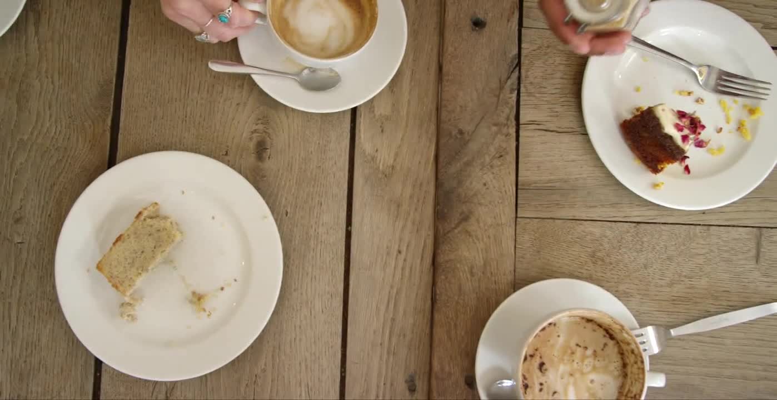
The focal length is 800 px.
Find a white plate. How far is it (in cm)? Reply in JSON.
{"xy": [189, 265], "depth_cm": 75.1}
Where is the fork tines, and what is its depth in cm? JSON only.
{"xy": [742, 86], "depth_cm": 78.7}
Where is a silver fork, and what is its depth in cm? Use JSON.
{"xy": [712, 75], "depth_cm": 78.9}
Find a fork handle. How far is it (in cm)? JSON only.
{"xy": [660, 52], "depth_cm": 77.9}
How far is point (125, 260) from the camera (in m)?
0.723
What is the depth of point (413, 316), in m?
0.776
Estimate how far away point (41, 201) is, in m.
0.768
